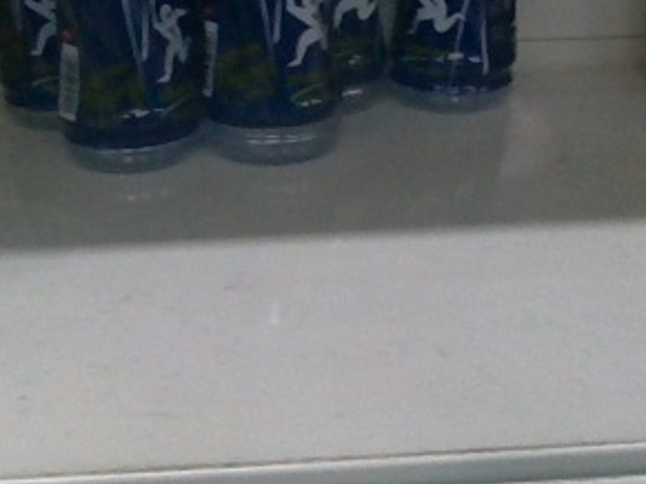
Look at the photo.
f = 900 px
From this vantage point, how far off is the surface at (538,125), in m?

0.481 metres

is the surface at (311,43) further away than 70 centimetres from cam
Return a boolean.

false

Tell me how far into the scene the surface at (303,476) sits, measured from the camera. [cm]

24.9 centimetres

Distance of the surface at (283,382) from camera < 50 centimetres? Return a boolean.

true

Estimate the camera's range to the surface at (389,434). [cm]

26.2 centimetres

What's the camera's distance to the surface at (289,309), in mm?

322 millimetres

